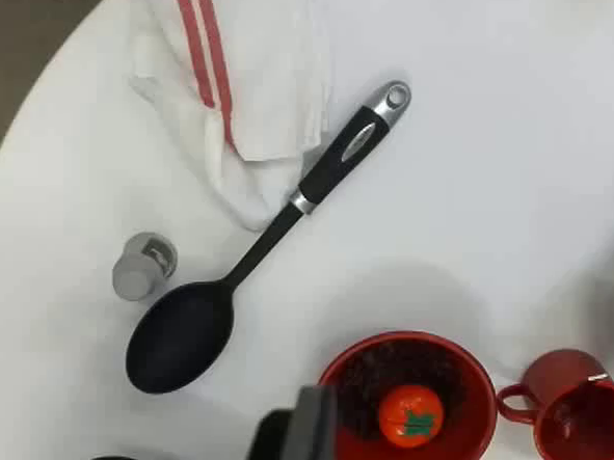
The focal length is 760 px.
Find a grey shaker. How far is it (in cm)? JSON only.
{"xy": [142, 267], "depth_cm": 61.1}
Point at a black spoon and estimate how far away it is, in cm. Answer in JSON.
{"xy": [183, 339], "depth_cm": 65.9}
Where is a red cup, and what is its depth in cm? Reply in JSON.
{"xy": [563, 370], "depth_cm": 68.9}
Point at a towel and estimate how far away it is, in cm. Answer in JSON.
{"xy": [266, 68], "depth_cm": 59.3}
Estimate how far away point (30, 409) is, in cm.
71.7
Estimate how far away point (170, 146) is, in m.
0.63
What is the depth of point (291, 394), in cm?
71.2
